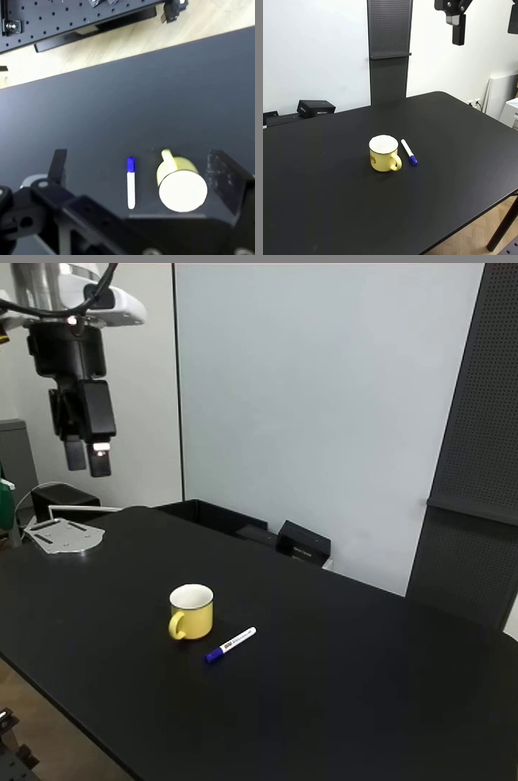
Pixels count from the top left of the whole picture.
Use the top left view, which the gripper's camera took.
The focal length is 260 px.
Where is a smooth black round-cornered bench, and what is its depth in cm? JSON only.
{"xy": [138, 109], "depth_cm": 57.3}
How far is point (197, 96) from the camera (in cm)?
54.7
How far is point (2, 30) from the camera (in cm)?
55.9
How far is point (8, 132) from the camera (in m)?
0.634
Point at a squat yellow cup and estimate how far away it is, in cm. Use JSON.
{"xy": [181, 186], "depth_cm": 51.3}
